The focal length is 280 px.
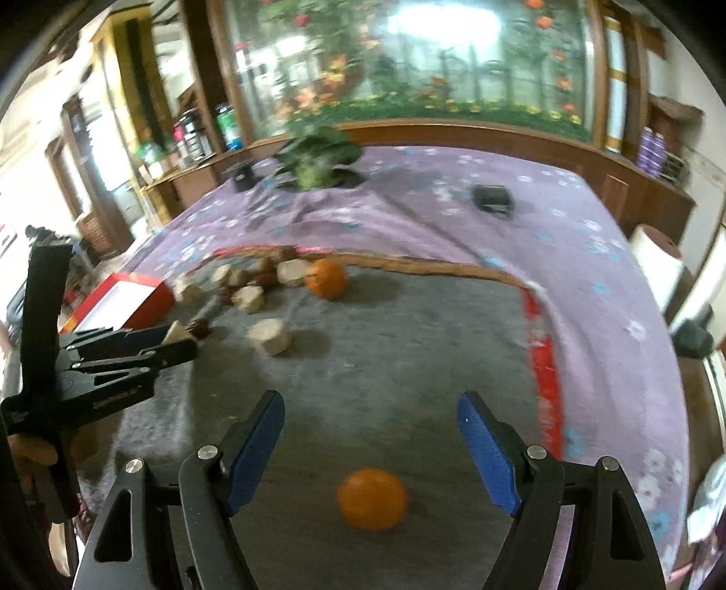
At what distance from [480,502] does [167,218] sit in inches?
98.47

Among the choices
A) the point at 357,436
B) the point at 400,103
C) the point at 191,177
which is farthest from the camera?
the point at 191,177

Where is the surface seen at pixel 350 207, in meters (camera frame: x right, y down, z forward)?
(-0.020, -0.146, 0.335)

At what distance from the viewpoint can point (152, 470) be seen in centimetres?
5.9

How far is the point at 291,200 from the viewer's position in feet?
1.41

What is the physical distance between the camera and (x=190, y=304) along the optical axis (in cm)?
26.8

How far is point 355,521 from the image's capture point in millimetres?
110

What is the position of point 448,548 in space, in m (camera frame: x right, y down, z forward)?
(0.043, 0.117, 0.105)

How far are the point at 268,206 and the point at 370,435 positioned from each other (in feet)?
1.36

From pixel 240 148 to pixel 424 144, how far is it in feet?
3.35

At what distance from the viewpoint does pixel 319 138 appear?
0.36 meters

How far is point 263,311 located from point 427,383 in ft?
0.52

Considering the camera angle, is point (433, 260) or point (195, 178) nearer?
point (433, 260)

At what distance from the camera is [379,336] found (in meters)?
0.21

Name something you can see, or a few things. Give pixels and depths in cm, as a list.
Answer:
- grey mat (409, 354): 19.3 cm
- small orange (372, 498): 11.2 cm

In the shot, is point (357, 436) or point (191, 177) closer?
point (357, 436)

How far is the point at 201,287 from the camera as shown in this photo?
0.940 feet

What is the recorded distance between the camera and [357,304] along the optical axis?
0.23m
